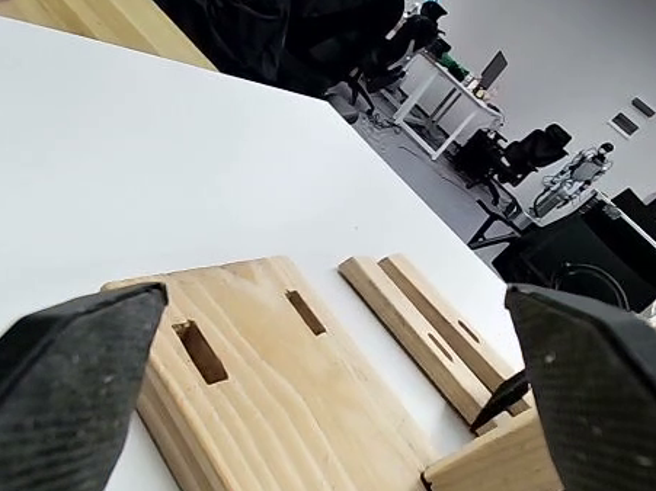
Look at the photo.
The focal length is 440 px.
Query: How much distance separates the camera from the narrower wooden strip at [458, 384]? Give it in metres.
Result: Roughly 0.360 m.
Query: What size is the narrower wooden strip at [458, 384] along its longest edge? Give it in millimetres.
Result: Somewhere around 162 mm.
